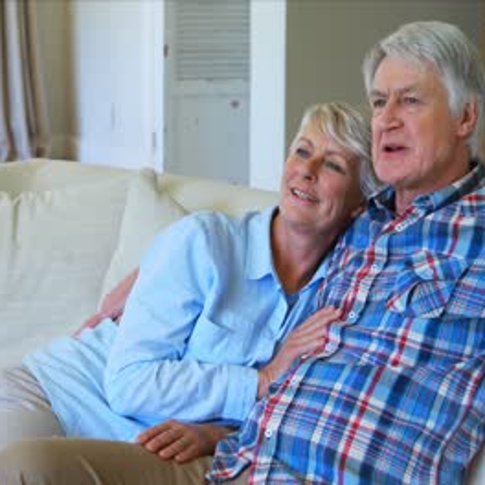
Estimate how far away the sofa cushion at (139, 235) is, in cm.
281.1
